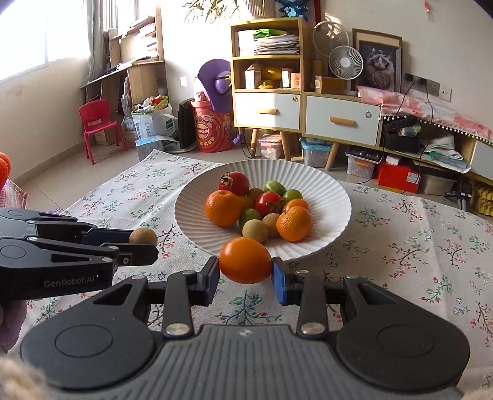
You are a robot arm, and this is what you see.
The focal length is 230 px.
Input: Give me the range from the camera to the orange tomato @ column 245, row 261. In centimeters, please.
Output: The orange tomato @ column 245, row 261 sits about 13.0 centimeters away.
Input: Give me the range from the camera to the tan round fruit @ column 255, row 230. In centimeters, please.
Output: The tan round fruit @ column 255, row 230 sits about 22.7 centimeters away.
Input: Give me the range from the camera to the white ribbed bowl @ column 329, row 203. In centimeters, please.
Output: The white ribbed bowl @ column 329, row 203 sits about 26.7 centimeters away.
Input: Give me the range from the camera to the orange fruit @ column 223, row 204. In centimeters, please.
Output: The orange fruit @ column 223, row 204 sits about 24.6 centimeters away.
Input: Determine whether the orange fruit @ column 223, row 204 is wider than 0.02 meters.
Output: Yes.
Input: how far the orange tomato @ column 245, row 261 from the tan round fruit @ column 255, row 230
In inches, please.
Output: Around 3.9 inches.
